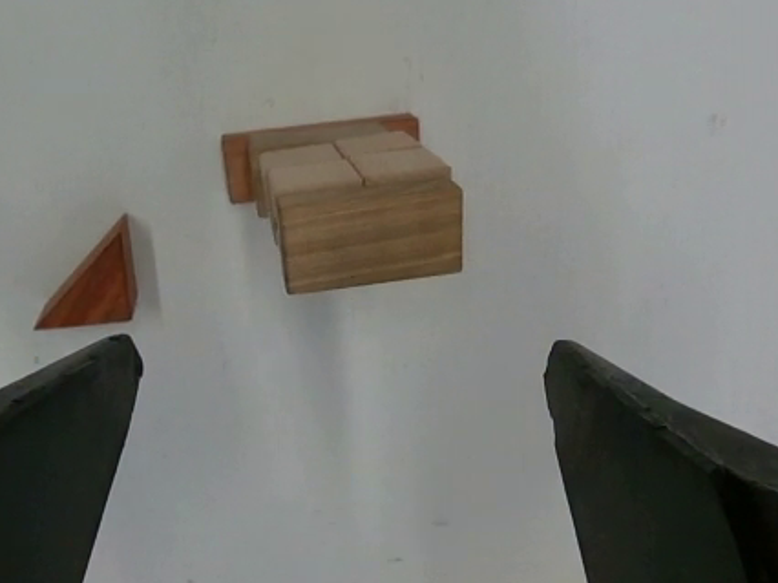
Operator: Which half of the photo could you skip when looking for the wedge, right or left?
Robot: Right.
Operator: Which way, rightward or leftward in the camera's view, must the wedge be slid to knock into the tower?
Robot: Rightward.
